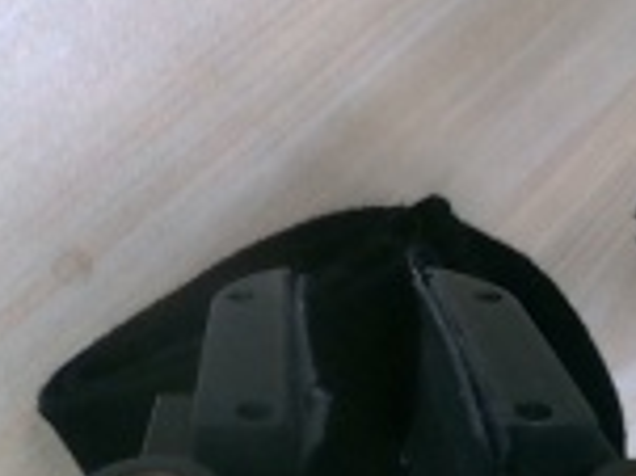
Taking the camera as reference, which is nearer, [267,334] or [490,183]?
[267,334]

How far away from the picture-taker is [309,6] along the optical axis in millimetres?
160

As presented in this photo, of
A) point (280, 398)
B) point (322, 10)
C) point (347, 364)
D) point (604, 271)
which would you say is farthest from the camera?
point (604, 271)

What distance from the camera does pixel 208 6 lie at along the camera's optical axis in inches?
6.04

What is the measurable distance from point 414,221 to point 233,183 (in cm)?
3.1

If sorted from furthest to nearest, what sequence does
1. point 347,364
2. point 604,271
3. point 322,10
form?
point 604,271
point 322,10
point 347,364

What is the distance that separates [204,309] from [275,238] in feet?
0.065

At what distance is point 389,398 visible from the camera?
13.2 cm

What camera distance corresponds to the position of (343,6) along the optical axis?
0.162m

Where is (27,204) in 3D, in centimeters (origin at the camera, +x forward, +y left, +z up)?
(14.2, 4.6, 0.5)

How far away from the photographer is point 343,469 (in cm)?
13.1

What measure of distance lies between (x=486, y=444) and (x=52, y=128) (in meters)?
0.093

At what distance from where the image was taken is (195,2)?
0.153m

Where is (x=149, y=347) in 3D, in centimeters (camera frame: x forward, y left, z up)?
(12.9, 2.4, -1.6)

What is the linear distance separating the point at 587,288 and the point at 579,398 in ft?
0.343

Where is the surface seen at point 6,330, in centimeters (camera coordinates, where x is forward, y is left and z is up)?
(14.1, 4.9, -1.5)

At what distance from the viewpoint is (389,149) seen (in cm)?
16.5

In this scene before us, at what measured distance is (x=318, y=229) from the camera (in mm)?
149

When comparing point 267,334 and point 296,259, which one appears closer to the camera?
point 267,334

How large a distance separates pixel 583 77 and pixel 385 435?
0.284 feet

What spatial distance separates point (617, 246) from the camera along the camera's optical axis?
7.17 inches

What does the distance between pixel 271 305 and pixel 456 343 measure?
0.020 m
